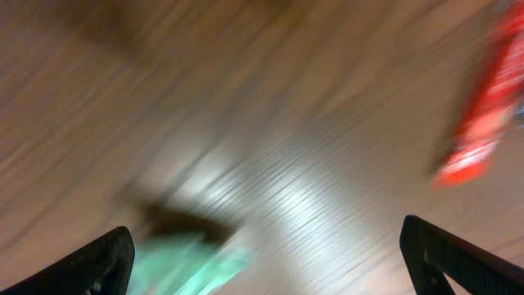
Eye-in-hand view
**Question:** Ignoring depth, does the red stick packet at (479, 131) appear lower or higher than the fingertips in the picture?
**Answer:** Higher.

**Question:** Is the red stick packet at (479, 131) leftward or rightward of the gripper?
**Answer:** Right.

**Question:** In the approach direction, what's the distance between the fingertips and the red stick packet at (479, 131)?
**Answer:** 0.113 meters.

